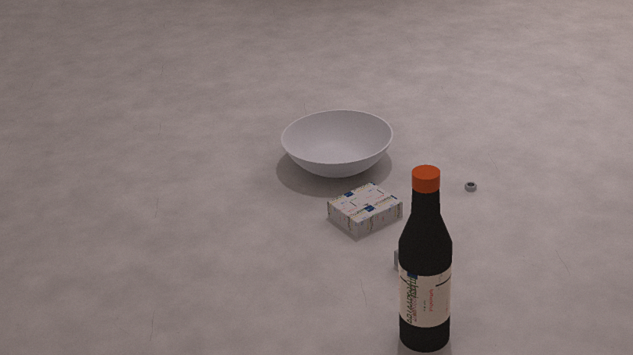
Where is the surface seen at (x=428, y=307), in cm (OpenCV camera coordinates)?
(12.6, 14.7, 87.5)

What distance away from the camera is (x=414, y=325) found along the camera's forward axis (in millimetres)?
894

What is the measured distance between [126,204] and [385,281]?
45.0 centimetres

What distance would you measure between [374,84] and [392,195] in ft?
1.482

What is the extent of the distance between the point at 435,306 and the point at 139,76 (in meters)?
0.998

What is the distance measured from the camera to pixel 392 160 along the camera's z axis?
129.1 cm

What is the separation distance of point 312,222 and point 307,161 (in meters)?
0.103

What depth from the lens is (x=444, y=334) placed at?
2.980 ft

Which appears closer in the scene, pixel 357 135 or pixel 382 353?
pixel 382 353

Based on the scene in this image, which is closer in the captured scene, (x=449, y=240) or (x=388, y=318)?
(x=449, y=240)

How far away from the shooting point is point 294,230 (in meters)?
1.140

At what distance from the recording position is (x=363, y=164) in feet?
3.954

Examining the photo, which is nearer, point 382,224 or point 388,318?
point 388,318

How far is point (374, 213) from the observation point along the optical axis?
1114 millimetres

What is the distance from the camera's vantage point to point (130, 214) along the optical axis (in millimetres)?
1204

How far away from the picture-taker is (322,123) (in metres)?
1.338

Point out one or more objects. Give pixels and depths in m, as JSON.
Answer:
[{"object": "bowl", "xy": [337, 141], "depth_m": 1.335}, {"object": "bottle", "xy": [425, 267], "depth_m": 0.846}, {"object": "box", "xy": [364, 209], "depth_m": 1.124}]

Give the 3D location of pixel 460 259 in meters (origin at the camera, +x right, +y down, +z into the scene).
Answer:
(0.196, 0.111, 1.057)
